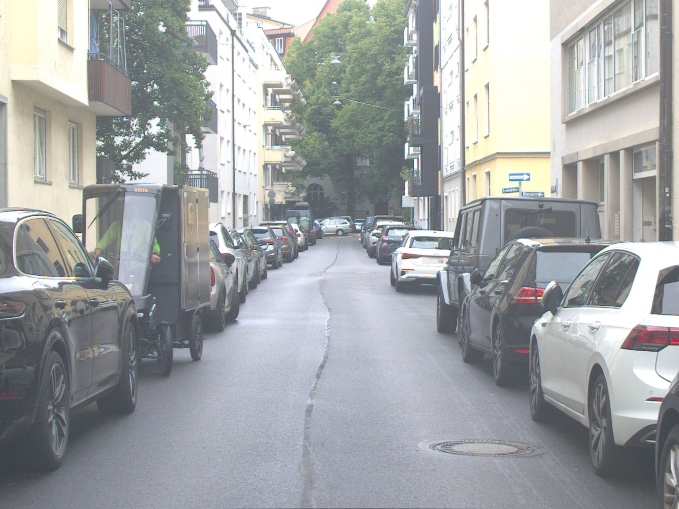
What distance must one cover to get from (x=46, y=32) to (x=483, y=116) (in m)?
38.4

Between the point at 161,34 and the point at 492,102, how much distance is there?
72.7 ft

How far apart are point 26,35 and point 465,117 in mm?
45912

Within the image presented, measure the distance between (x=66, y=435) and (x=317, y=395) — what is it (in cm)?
433

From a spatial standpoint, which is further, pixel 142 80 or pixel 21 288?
pixel 142 80

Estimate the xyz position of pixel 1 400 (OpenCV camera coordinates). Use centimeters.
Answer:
(-192, 83, 827)

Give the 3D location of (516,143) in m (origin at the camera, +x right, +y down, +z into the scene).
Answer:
(6.31, -3.94, 51.82)

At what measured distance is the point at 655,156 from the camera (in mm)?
27199

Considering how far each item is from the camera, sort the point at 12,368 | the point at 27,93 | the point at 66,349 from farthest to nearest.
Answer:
the point at 27,93
the point at 66,349
the point at 12,368

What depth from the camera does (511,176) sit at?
2044 inches

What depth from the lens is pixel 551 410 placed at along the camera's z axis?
11.4m

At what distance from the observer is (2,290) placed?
845 cm

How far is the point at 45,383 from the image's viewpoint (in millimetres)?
8476

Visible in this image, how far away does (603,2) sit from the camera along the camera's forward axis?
31973mm

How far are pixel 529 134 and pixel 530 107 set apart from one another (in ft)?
3.18

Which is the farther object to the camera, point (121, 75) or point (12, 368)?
point (121, 75)

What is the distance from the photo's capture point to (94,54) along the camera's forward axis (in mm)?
31969

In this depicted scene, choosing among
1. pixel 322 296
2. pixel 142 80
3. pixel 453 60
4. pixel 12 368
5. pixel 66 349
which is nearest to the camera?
pixel 12 368

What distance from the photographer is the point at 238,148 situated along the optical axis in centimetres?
7905

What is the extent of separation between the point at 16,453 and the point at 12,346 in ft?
2.23

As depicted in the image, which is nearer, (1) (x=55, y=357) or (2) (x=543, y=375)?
(1) (x=55, y=357)

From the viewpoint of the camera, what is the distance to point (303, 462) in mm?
9356

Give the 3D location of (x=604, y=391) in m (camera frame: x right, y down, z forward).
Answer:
(1.68, 0.86, 9.20)
